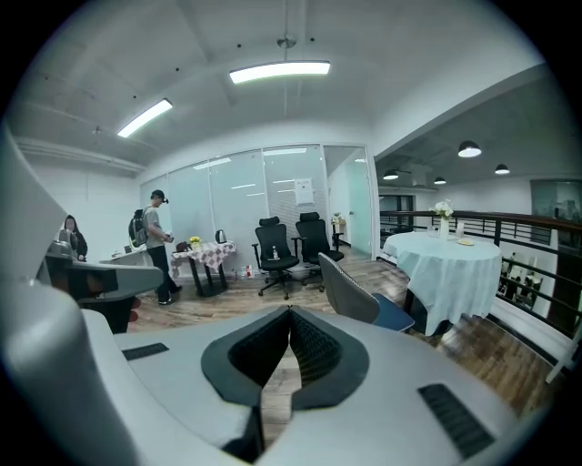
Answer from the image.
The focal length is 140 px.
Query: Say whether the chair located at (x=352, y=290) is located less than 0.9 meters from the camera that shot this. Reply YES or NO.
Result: YES
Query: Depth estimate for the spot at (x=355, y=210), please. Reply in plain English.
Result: In camera coordinates, the spot at (x=355, y=210) has a depth of 3.14 meters.
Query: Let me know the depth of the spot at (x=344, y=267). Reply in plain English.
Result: The spot at (x=344, y=267) is at a depth of 2.53 meters.
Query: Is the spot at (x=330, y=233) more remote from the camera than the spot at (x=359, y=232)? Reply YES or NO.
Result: NO
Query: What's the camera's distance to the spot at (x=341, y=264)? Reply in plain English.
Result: The spot at (x=341, y=264) appears at a camera distance of 2.68 meters.
